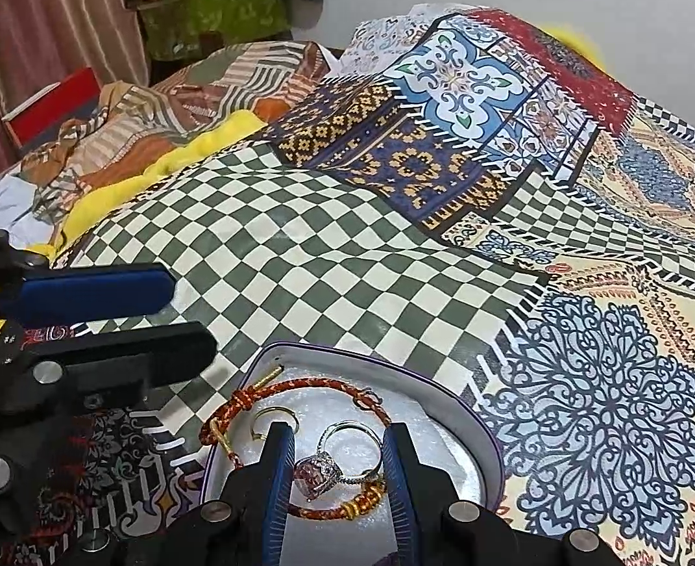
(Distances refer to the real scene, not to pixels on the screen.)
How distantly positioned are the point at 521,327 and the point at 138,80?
5.801 feet

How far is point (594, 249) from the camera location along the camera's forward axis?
0.792 ft

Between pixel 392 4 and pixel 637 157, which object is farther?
pixel 392 4

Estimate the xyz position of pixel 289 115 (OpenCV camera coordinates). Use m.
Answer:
(-0.059, -0.179, 0.397)

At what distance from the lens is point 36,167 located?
1.911ft

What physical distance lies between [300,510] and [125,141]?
2.373 ft

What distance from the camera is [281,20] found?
52.24 inches

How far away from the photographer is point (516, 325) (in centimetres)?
17.1

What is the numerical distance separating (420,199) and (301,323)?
137mm

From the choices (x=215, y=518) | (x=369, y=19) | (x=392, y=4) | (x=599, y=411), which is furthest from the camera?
(x=369, y=19)

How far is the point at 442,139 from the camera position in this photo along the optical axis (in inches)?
13.05

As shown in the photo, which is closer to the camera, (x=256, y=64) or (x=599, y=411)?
(x=599, y=411)

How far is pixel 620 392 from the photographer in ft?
0.482

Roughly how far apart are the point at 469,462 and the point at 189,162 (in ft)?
1.186

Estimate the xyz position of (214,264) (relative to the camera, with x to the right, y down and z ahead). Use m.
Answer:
(-0.071, -0.011, 0.207)

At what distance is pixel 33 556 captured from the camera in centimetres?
10.3

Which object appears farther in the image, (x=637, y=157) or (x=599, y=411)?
(x=637, y=157)

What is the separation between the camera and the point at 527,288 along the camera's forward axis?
20.2 cm

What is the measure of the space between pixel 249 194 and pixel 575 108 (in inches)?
15.32

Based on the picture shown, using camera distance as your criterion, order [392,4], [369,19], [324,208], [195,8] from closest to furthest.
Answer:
[324,208], [195,8], [392,4], [369,19]

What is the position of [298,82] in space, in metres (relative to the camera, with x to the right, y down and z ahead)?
(-0.098, -0.425, 0.766)

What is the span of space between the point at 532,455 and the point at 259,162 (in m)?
0.263

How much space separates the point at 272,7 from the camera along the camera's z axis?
125.1 centimetres
